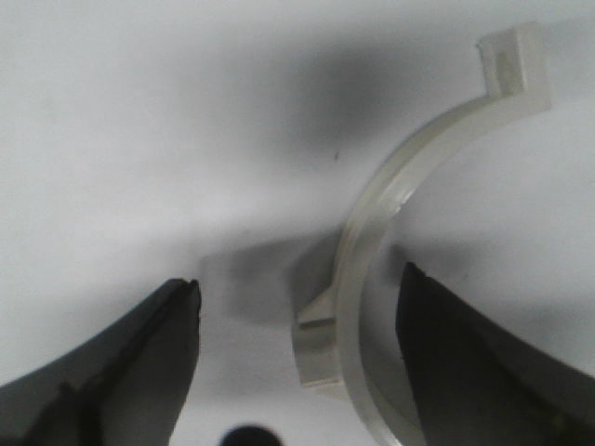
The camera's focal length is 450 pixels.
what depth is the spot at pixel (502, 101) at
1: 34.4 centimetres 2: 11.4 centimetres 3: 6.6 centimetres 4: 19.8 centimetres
2
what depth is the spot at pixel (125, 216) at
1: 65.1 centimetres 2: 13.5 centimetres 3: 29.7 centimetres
2
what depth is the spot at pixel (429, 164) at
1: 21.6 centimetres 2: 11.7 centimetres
2
